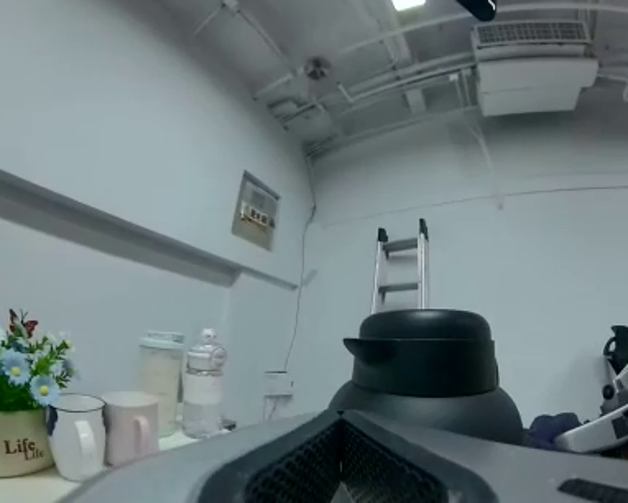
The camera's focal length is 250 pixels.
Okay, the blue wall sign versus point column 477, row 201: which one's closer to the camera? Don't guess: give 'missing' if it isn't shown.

missing

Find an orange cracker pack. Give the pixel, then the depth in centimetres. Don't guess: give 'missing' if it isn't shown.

missing

Locate a kettle with one point. Don't guess: give 'missing' if it isn't shown.

column 429, row 364

